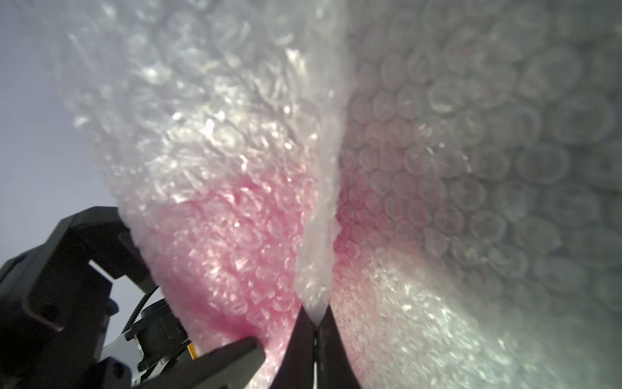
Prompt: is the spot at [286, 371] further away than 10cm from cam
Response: No.

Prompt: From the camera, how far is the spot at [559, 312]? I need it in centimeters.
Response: 6.8cm.

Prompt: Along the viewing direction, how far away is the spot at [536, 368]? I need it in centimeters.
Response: 7.8cm.

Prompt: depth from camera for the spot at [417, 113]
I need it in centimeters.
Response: 6.4cm.

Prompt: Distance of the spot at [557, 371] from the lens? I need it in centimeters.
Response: 7.4cm.

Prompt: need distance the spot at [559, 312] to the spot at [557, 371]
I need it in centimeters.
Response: 2.4cm.

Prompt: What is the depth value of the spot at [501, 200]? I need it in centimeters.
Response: 6.2cm.

